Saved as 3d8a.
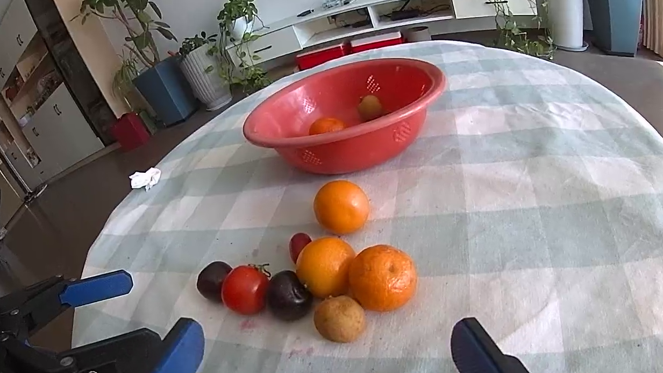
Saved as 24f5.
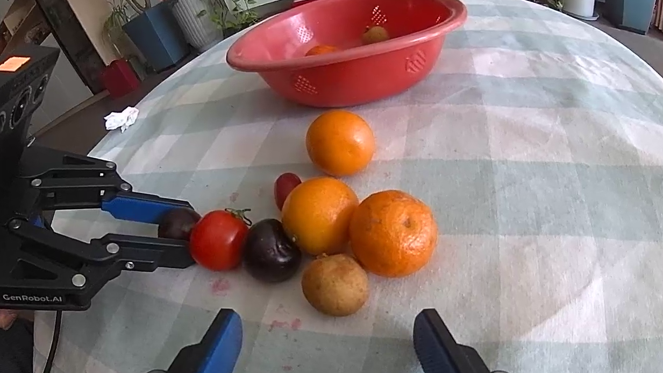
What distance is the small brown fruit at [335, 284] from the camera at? 0.128 metres.
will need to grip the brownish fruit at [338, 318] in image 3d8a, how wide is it 0.028 metres.
